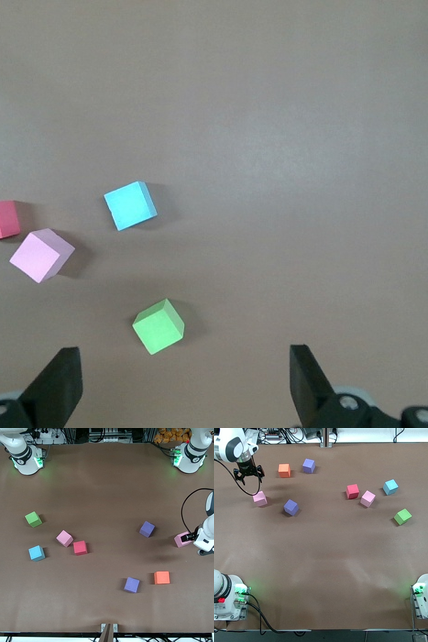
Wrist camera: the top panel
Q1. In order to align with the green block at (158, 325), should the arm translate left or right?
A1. left

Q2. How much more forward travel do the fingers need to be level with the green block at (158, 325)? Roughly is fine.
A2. 39 centimeters

